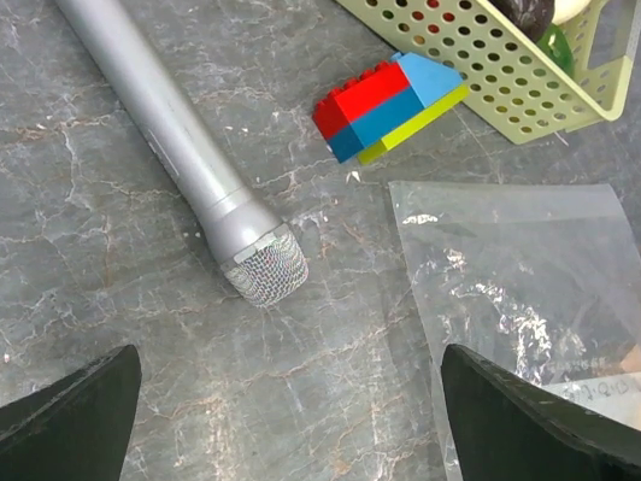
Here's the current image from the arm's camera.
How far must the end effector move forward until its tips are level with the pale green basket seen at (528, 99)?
0.274 m
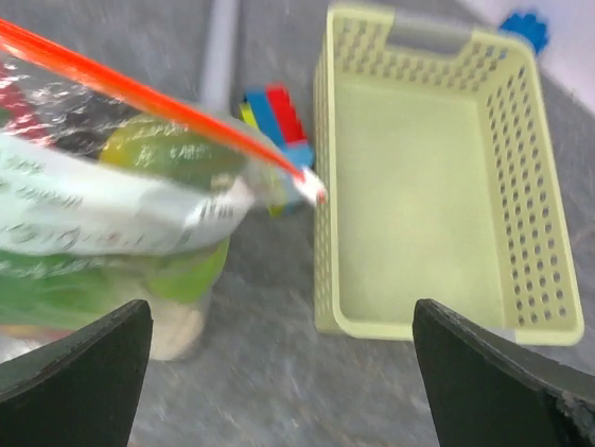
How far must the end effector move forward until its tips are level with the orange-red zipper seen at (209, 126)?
0.079 m
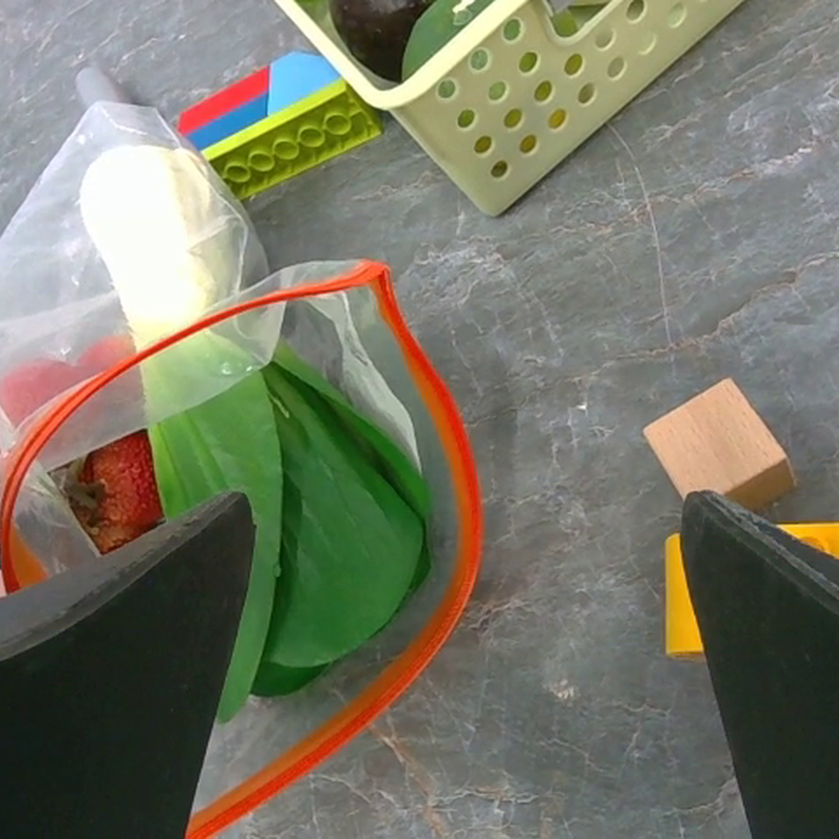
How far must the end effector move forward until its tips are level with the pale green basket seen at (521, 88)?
0.184 m
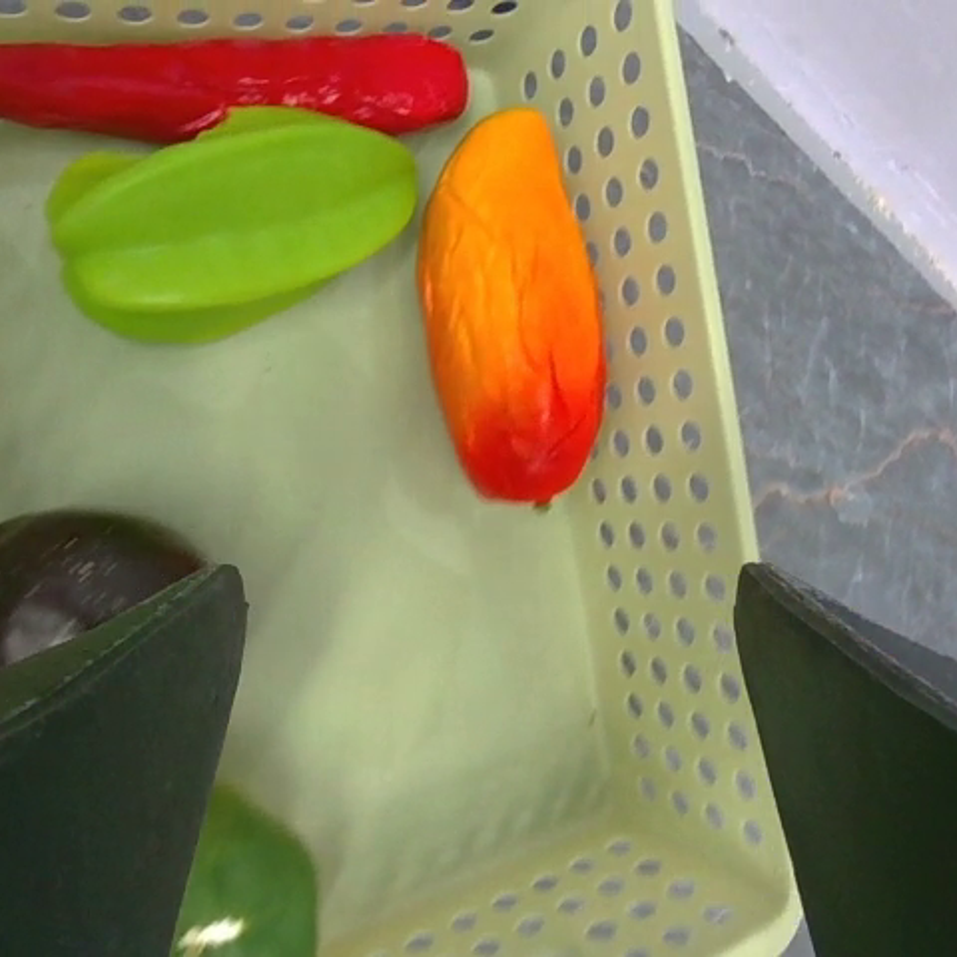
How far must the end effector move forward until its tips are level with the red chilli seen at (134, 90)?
0.138 m
